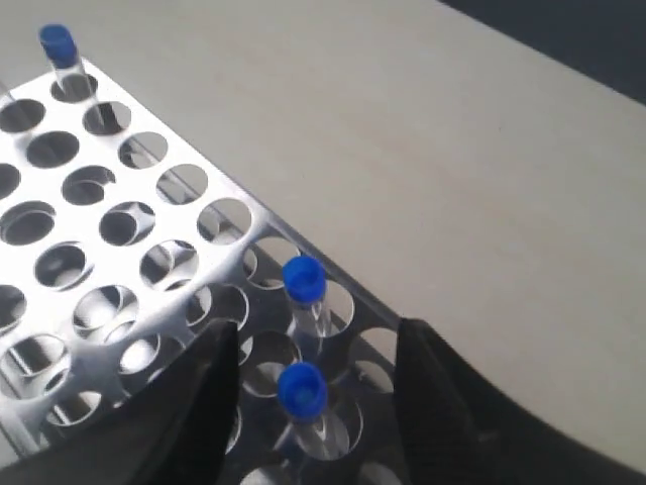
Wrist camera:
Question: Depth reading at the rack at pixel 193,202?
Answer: approximately 20.1 centimetres

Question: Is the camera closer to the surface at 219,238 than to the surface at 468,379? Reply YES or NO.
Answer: NO

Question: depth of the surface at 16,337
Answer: approximately 16.8 centimetres

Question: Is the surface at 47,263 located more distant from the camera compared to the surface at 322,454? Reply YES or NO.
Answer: YES

